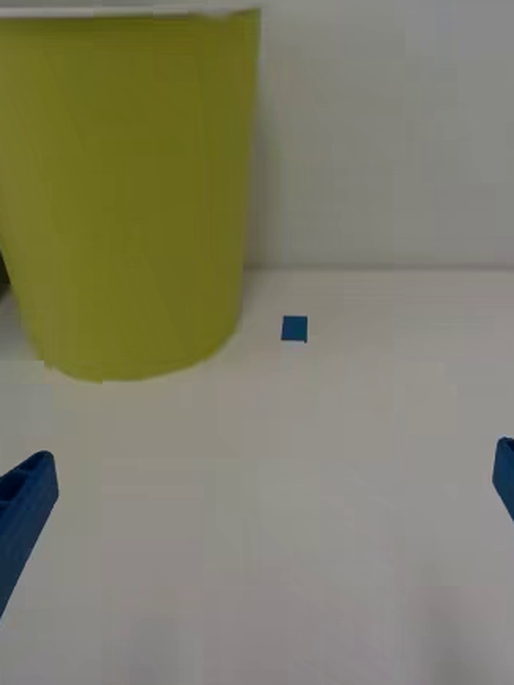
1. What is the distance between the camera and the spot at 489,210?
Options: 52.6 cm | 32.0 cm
52.6 cm
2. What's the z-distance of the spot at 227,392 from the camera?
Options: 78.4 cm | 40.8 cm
40.8 cm
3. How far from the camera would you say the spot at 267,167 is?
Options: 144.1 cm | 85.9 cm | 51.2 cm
51.2 cm
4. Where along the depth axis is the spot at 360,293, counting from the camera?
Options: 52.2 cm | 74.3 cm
52.2 cm
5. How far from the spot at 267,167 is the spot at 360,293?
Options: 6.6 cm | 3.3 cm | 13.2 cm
13.2 cm
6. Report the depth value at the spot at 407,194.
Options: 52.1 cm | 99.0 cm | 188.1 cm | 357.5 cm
52.1 cm
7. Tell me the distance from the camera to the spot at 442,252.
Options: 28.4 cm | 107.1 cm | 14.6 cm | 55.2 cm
55.2 cm
